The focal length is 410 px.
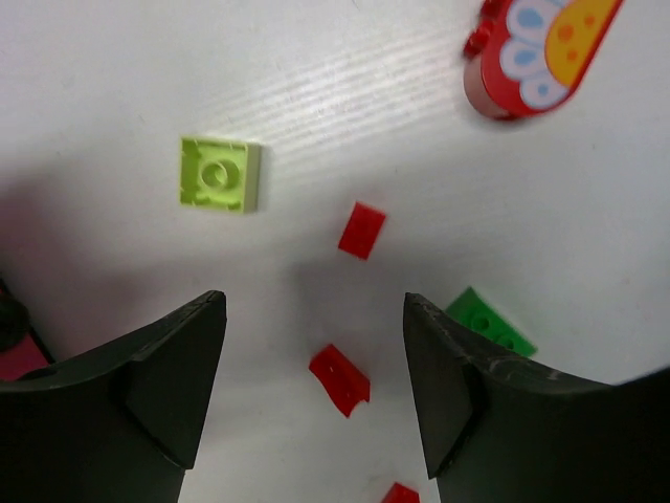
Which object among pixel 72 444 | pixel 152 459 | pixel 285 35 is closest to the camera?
pixel 72 444

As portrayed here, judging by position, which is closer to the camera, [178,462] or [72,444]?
[72,444]

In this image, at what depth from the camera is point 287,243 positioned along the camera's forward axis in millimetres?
212

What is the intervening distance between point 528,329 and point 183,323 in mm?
173

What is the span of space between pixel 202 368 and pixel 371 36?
15.5cm

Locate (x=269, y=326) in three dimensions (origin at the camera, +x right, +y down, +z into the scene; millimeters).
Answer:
(-31, 39, 225)

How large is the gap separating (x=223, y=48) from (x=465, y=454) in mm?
191

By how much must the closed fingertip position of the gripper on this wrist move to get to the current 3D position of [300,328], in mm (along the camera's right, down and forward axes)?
(-9, 23, 73)

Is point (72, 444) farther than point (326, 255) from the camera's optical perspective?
No

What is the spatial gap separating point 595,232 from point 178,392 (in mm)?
193

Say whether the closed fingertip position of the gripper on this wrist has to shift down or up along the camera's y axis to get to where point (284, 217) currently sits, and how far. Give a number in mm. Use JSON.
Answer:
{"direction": "up", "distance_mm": 36}

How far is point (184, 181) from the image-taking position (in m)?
0.187

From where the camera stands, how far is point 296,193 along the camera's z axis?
0.670 feet

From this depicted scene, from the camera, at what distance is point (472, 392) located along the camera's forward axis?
0.077 meters

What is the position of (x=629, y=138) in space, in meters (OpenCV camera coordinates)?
(0.135, -0.052, 0.181)

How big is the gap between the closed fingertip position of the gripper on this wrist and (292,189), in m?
0.075

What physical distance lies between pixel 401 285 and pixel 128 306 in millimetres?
153

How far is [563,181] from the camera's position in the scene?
0.620ft

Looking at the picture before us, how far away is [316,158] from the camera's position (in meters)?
0.199

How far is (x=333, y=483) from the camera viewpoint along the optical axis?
247 millimetres

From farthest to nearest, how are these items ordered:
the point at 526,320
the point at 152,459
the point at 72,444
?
the point at 526,320 > the point at 152,459 > the point at 72,444

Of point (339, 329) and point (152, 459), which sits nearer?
point (152, 459)

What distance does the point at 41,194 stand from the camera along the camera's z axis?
220 millimetres

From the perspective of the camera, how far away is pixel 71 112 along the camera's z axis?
206mm

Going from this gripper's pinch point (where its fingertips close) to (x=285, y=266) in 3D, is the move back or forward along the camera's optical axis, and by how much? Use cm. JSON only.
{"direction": "forward", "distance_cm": 6.5}

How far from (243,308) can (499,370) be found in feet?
0.544

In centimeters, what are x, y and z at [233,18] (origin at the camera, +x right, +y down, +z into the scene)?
(-4.3, -10.9, 18.7)
